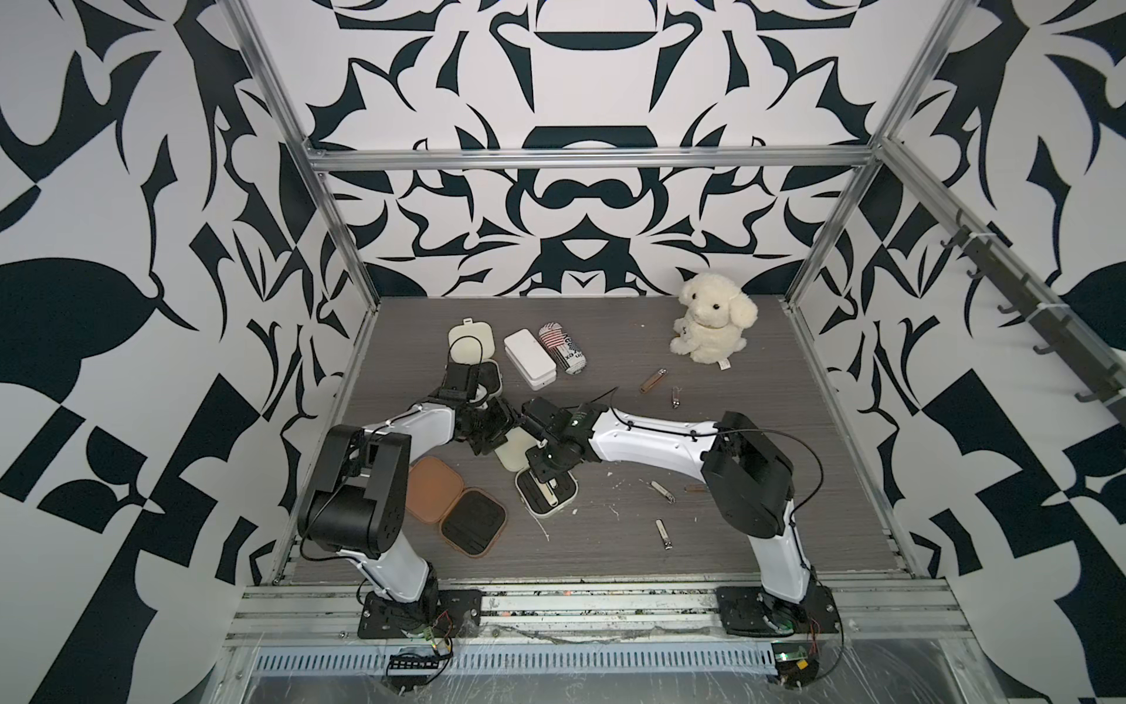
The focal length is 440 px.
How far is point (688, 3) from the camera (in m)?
0.750
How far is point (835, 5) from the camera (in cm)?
75.3
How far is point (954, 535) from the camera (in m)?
0.777
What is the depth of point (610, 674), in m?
0.706
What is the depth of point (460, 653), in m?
0.723
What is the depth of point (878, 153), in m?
0.910
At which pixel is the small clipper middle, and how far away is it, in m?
(670, 497), 0.878 m
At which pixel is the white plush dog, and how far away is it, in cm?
(716, 314), 96.1 cm
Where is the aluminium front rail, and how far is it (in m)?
(277, 615), 0.772 m
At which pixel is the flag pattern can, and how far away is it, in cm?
(553, 335), 109.8 cm
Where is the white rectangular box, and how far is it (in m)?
(521, 346), 1.067 m
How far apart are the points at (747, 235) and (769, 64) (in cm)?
39.9
